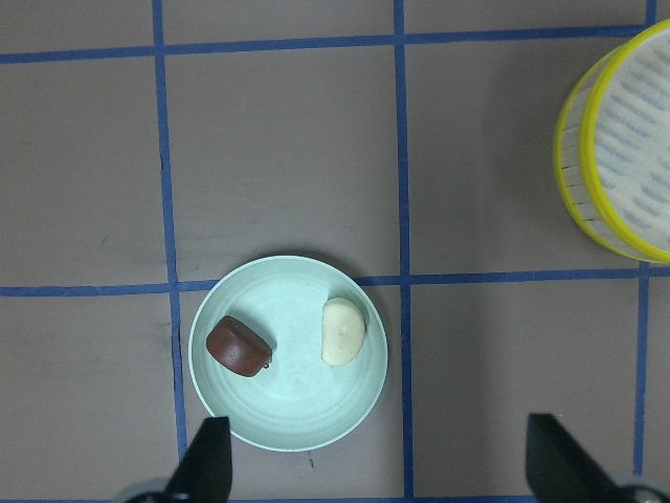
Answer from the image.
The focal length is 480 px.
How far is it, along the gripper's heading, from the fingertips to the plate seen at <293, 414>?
34 centimeters or so.
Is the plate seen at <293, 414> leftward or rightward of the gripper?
Left.
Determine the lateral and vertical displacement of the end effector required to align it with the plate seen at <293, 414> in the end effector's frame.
It's 6 centimeters left and 15 centimeters down.
